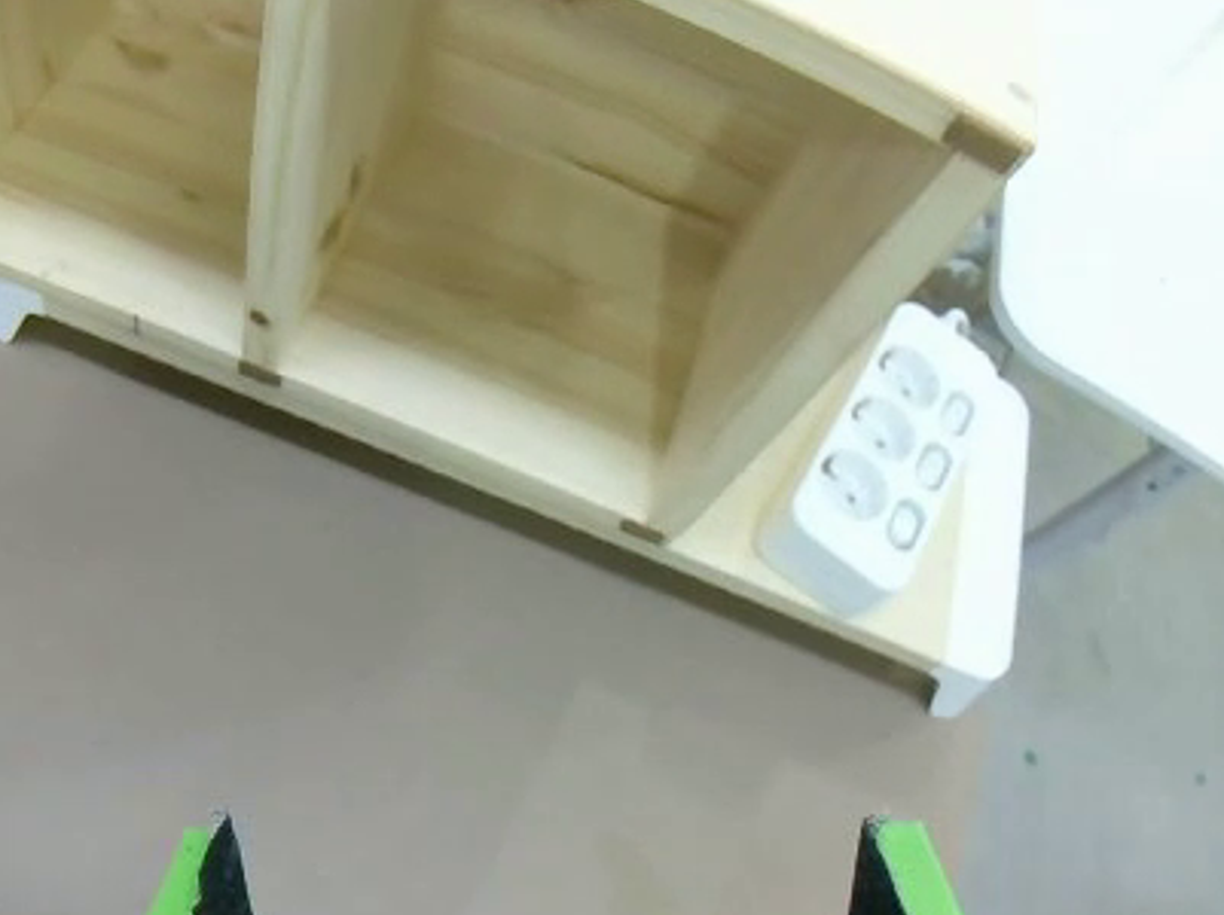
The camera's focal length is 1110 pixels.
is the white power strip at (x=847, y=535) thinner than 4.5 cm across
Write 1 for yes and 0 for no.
0
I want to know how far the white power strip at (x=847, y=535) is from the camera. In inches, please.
19.7 in
